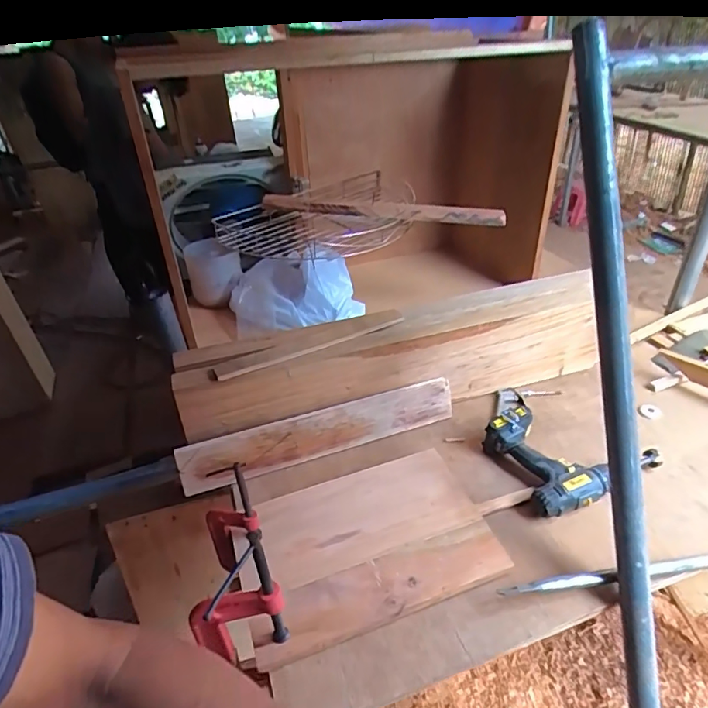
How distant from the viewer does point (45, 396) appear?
7.598ft

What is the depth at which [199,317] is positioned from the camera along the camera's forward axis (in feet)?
4.681

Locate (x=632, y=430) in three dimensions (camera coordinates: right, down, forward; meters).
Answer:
(0.381, 0.105, 0.680)

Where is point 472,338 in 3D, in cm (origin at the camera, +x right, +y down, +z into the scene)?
(23.8, -3.0, 99.3)

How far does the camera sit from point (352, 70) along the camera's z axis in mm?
976

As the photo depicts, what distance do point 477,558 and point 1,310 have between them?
2.381 meters

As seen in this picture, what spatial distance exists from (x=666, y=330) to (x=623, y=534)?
0.728 metres

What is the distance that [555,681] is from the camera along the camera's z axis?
1.234 meters

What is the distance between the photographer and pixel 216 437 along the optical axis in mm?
919

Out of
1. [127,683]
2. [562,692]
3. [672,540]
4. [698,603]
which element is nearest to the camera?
[127,683]

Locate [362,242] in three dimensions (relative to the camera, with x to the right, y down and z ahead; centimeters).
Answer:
(2.1, -26.5, 118.5)

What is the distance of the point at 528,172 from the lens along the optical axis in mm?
1214

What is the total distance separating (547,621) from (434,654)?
168 millimetres

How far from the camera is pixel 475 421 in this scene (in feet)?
3.347

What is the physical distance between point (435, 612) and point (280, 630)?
0.222 meters

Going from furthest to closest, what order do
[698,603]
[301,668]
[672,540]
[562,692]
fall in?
[698,603]
[562,692]
[672,540]
[301,668]

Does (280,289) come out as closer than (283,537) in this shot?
No

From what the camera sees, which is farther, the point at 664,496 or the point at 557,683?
the point at 557,683

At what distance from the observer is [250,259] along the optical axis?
1299 mm

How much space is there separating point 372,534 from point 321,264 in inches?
25.09

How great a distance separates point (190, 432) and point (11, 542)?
63.6 cm

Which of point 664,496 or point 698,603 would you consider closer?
point 664,496

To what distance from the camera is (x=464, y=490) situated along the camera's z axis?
86.0 centimetres
